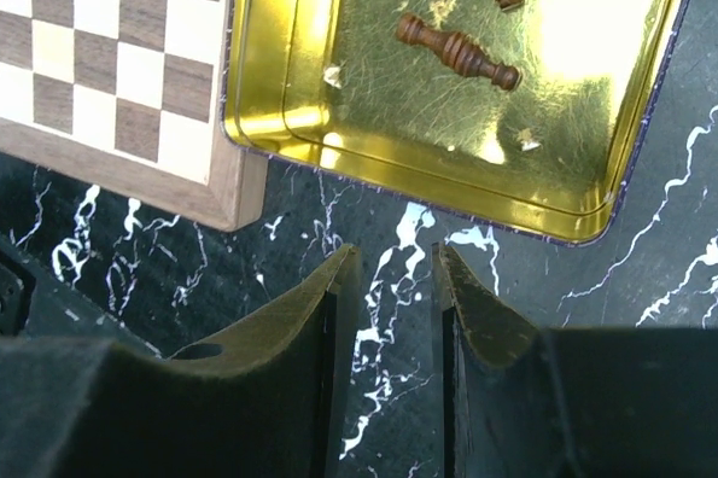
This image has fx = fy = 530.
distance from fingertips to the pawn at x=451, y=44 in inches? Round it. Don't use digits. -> Four inches
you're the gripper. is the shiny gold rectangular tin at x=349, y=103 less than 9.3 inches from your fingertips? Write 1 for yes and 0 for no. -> 1
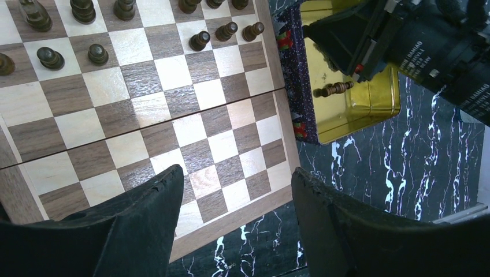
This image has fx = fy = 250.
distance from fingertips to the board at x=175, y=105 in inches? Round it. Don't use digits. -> Five inches
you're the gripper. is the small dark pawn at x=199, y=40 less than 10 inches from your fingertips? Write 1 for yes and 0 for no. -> 1
